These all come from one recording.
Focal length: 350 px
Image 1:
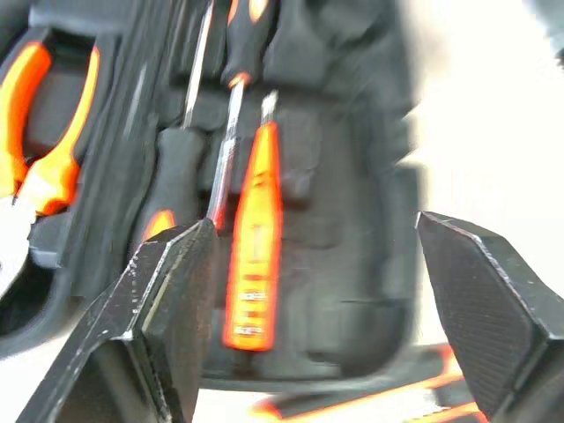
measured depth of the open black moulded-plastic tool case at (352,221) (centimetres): 17.6
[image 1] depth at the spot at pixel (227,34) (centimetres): 19.3
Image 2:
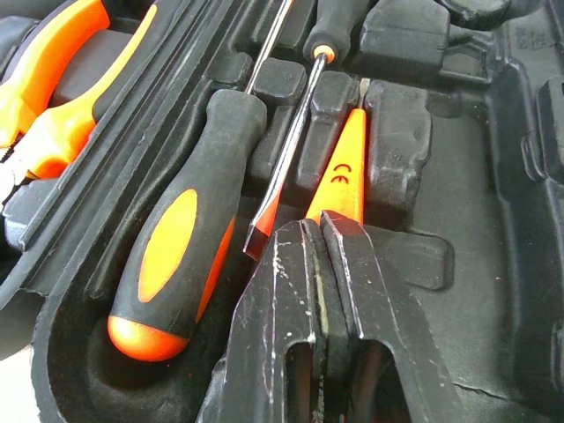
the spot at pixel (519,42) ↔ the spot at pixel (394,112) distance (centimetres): 6.7
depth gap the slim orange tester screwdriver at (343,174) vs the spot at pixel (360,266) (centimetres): 2.7
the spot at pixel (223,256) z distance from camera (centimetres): 9.6
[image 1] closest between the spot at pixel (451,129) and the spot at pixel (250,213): spot at pixel (250,213)
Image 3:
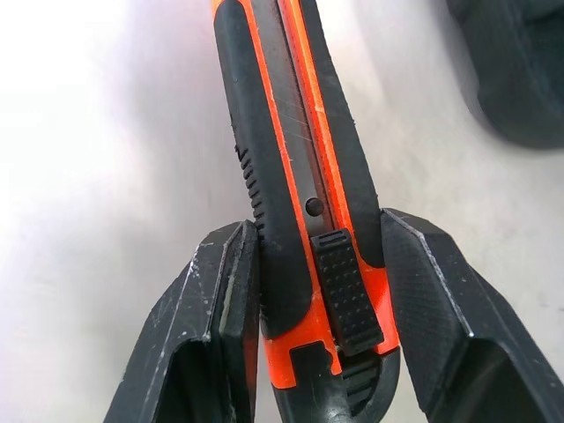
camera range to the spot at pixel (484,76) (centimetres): 12.9
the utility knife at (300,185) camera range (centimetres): 9.0
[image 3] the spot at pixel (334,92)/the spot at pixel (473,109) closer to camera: spot at pixel (334,92)
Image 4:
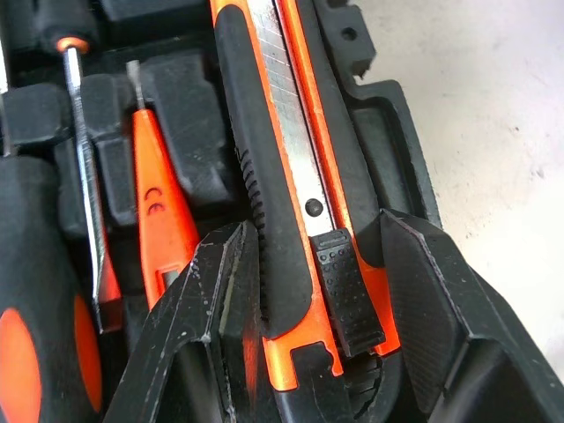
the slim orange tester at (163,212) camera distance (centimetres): 9.7
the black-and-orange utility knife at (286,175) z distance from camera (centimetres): 9.7
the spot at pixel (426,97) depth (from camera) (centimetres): 12.7
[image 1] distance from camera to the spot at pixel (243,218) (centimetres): 16.1
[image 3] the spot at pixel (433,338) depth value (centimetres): 6.3
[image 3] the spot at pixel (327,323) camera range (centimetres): 8.4
